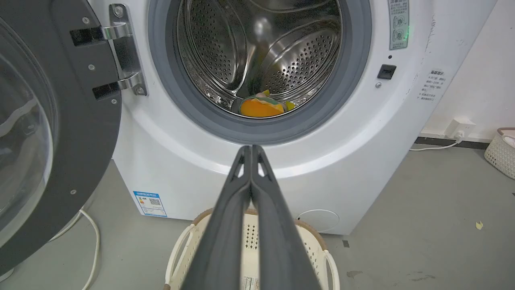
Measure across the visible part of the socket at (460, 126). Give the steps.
Physical size: about 11.4 cm
Edge pixels: (452, 138), (467, 118)
Apparent size = sqrt((467 - 452)^2 + (138 - 118)^2) = 25 px
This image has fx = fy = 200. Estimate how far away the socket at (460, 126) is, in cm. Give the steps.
Depth = focal length * physical size / apparent size = 200 * 11.4 / 25 = 91.2 cm
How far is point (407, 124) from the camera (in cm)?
32.9
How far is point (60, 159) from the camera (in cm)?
26.4
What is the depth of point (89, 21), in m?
0.24
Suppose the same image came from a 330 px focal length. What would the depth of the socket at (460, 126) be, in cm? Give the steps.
Depth = focal length * physical size / apparent size = 330 * 11.4 / 25 = 150.5 cm
